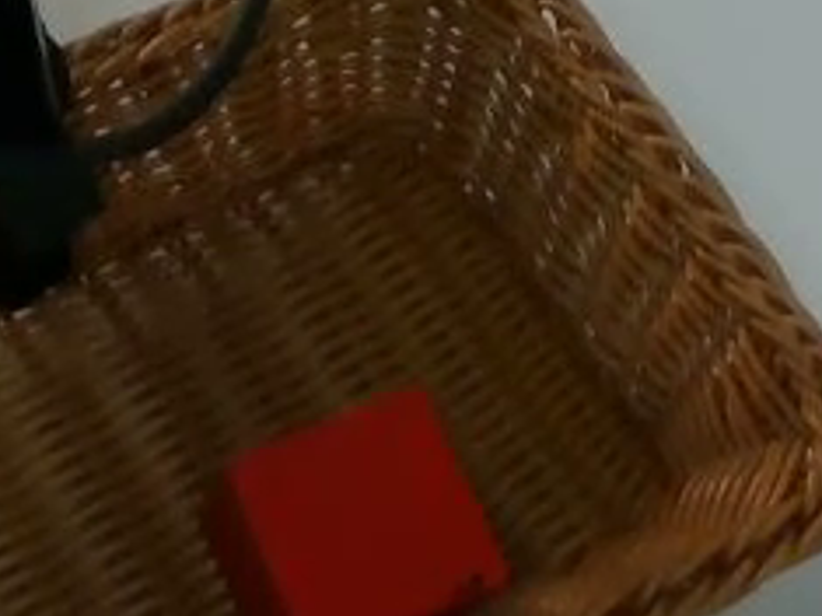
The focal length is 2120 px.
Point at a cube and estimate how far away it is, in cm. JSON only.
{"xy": [355, 526], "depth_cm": 46.9}
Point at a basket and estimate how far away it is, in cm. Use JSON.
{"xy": [680, 232], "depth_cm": 51.5}
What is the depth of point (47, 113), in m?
0.448
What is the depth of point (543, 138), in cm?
54.4
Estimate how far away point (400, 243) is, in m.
0.564
